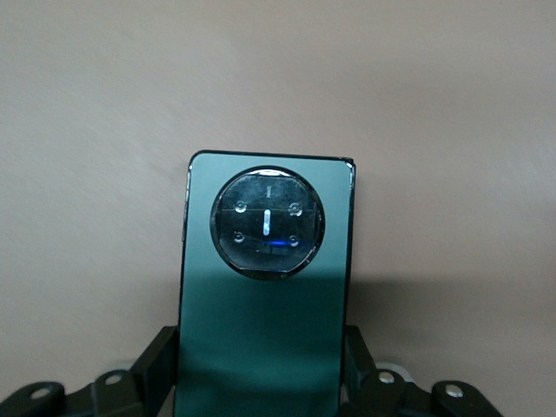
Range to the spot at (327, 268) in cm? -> 13.9 centimeters
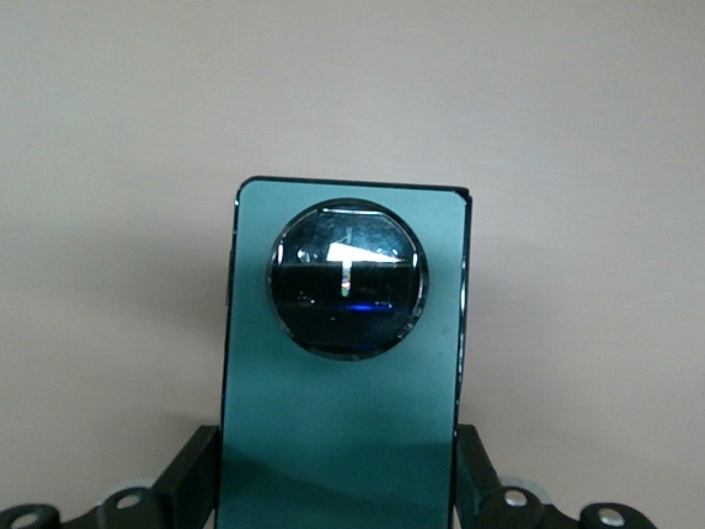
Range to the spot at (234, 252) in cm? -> 14.0 centimeters
